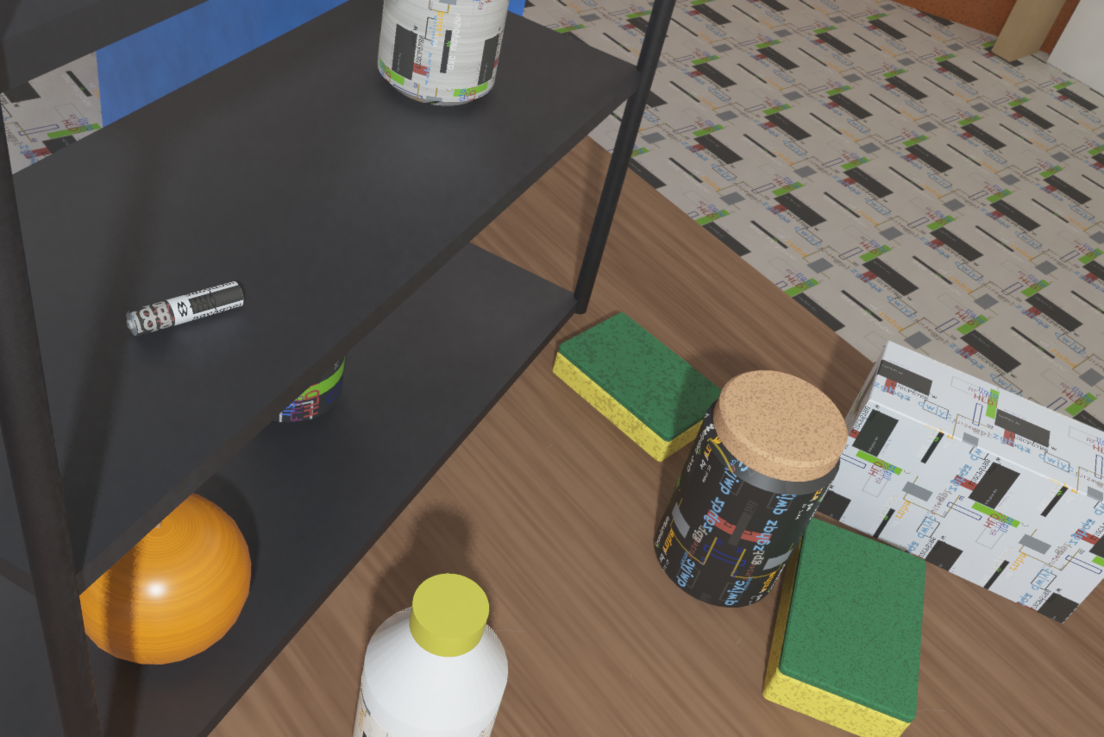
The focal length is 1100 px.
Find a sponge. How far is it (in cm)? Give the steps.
Position in the image: (849, 633)
Edges: (777, 615), (920, 643)
Span in the image = √((920 - 777)² + (643 - 615)²) = 146 px
Real span ≈ 7.8 cm
Depth = focal length × real span / span in the image = 1100 × 7.8 / 146 = 58.8 cm
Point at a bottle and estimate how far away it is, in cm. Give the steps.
Position in the image: (434, 666)
Edges: (366, 655), (505, 655)
Span in the image = 505 - 366 = 139 px
Real span ≈ 5.7 cm
Depth = focal length × real span / span in the image = 1100 × 5.7 / 139 = 45.1 cm
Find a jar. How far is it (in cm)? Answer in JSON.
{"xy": [749, 488], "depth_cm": 55.9}
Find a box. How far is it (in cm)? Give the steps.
Position in the image: (974, 481)
Edges: (942, 568), (1020, 397)
Span in the image = √((1020 - 942)² + (568 - 397)²) = 188 px
Real span ≈ 11.6 cm
Depth = focal length × real span / span in the image = 1100 × 11.6 / 188 = 67.9 cm
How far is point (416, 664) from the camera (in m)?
0.43
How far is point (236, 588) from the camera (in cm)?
50.6
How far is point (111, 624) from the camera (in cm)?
48.1
